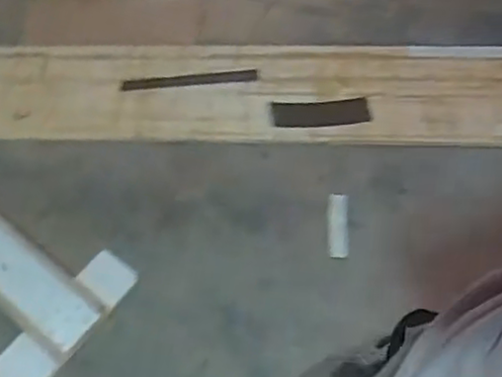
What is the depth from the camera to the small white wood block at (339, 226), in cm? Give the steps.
Edge pixels: (336, 193), (338, 259)
True size across the view ~ 15.1 cm
Size in pixels = sqrt((338 - 336)**2 + (259 - 193)**2) = 66 px
Focal length ~ 690 px
Depth = focal length * true size / size in pixels = 690 * 15.1 / 66 = 157.9 cm
